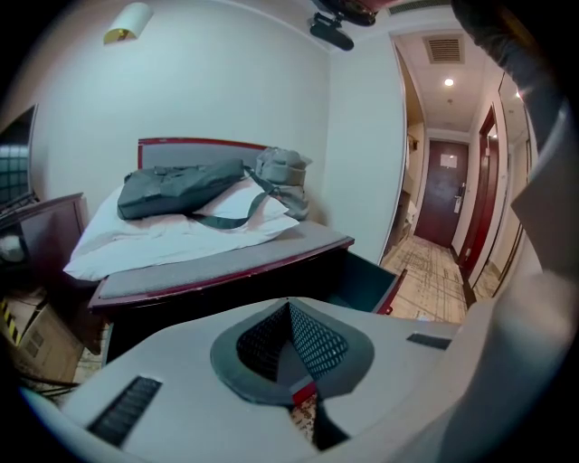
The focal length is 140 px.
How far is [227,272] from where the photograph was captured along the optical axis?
1.014 ft

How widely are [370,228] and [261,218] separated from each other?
2.891ft

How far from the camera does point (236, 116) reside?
24.98 inches

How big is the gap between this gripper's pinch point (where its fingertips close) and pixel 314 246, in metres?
0.38

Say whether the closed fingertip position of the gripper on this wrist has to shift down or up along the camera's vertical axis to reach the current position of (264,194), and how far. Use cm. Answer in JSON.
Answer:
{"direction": "up", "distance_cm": 17.9}

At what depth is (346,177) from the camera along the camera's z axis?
1038mm

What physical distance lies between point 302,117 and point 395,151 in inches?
28.22

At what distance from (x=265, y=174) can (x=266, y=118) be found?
0.47 meters

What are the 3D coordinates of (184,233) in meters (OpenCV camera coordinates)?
(-0.305, 0.013, 0.359)

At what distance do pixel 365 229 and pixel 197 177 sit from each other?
3.617 feet

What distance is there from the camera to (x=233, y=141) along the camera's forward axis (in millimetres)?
670

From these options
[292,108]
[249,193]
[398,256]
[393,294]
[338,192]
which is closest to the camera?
[393,294]

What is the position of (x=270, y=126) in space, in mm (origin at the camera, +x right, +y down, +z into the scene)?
(-100, -678, 769)

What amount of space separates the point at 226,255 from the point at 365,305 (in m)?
0.61

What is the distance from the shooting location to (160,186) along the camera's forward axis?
1.027 ft

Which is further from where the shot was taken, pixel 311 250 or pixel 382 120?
pixel 382 120

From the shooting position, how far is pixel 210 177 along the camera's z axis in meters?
0.39

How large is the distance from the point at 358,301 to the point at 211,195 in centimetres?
75.8

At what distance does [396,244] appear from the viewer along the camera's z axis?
1392 mm

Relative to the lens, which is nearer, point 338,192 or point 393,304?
point 393,304

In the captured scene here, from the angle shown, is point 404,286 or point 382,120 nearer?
point 382,120

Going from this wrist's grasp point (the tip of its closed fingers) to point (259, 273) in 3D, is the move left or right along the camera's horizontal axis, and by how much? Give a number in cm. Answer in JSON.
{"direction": "left", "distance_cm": 7.4}

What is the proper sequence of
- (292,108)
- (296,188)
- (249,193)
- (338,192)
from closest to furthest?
(249,193)
(296,188)
(292,108)
(338,192)

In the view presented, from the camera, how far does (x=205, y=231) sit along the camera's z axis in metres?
0.40

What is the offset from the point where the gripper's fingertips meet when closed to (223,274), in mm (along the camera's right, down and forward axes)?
(-156, 54, 191)

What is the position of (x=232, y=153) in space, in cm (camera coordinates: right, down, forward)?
(-29.1, -42.3, 67.6)

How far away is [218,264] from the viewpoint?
1.061 feet
